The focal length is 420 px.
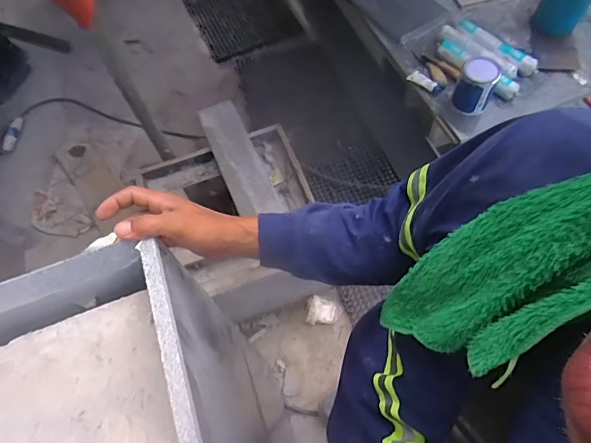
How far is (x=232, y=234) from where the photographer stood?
0.492 m

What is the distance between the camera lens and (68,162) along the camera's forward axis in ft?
6.232

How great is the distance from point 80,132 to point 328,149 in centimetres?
118.3

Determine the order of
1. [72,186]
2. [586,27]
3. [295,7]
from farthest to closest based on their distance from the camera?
[295,7] > [72,186] > [586,27]

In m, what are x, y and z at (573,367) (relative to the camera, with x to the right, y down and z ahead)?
(0.076, 0.040, 0.117)

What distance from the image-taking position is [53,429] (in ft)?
1.454

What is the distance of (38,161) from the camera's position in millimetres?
1964

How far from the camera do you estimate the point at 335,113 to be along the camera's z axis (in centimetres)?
197.4

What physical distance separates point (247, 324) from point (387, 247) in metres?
1.194

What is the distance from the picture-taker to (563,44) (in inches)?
53.43

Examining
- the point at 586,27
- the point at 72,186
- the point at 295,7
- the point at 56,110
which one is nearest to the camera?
the point at 586,27

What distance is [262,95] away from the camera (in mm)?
2065

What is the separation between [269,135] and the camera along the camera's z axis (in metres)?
1.509

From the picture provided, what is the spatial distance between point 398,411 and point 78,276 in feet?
1.219

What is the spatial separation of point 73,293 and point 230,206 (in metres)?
1.002

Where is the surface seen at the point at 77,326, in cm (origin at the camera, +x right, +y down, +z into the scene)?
(-25.2, 12.1, 48.8)

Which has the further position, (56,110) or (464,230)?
(56,110)

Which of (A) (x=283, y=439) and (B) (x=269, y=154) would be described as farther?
(B) (x=269, y=154)

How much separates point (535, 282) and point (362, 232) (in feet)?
0.963

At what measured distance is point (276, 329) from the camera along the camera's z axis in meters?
1.565

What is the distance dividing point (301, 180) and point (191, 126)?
75.0 centimetres

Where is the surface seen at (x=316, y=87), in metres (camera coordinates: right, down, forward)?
(0.103, -0.661, 2.064)

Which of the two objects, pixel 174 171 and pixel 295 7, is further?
pixel 295 7
